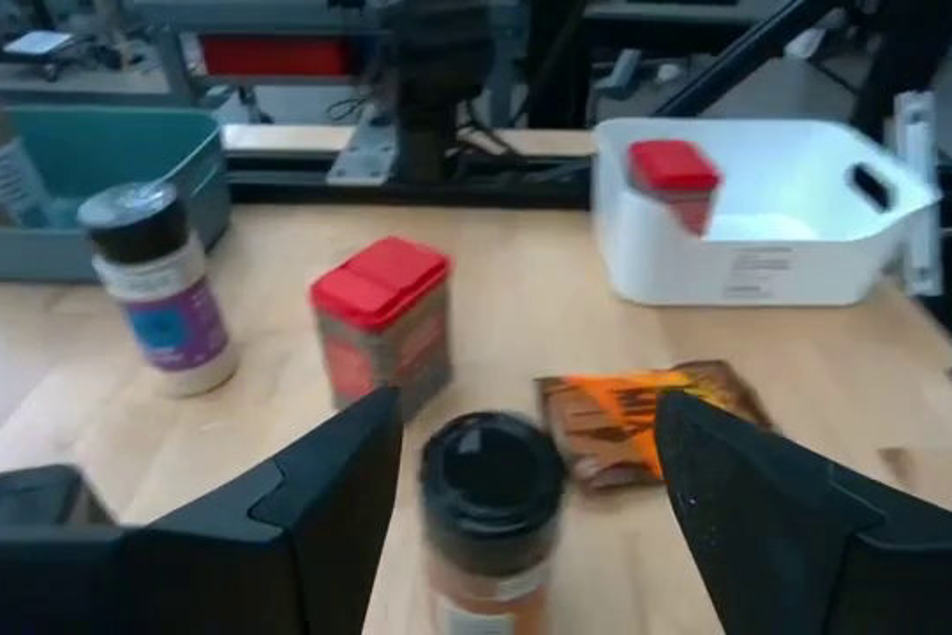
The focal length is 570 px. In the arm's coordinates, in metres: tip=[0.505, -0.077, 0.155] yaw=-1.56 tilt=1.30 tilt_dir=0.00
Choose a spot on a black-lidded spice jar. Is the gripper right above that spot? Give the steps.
Black-lidded spice jar: at (490, 494)
Spot straight below the gripper: below the image
Gap right in the image ≈ -0.006 m
Gap up in the image ≈ 0.022 m
Image right, in the arm's axes = (cos(yaw), sin(yaw)) = (cos(-1.56), sin(-1.56)) = (0.011, -1.000)
Image up, in the arm's axes = (-sin(yaw), cos(yaw)) = (1.000, 0.011)
Move = gap right × image right + gap up × image up = -0.006 × (0.011, -1.000) + 0.022 × (1.000, 0.011) = (0.022, 0.006) m
New position = tip + move = (0.505, -0.077) + (0.022, 0.006) = (0.527, -0.071) m
Distance to move = √(0.022² + 0.006²) = 0.023 m
Lined up (within 0.02 m)? 0.023 ≥ 0.02, so no
